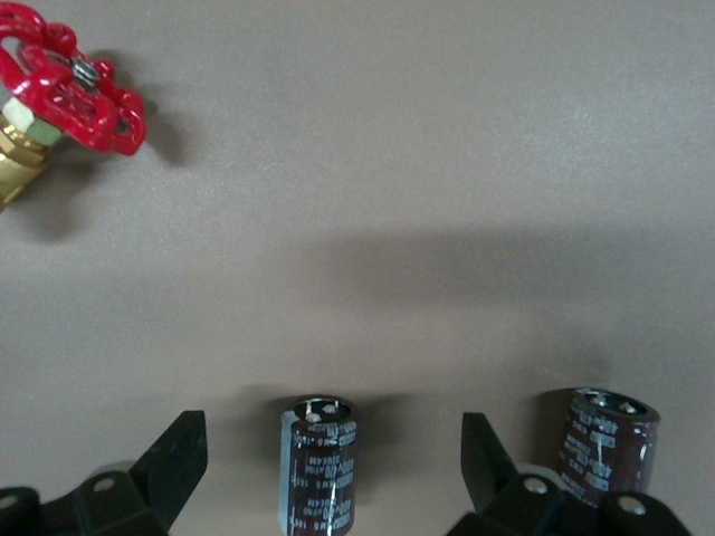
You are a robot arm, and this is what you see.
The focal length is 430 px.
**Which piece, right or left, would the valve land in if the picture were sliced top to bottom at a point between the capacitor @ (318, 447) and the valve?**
left

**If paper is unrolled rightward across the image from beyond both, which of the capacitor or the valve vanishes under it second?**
the capacitor

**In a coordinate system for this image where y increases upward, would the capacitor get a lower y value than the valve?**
yes

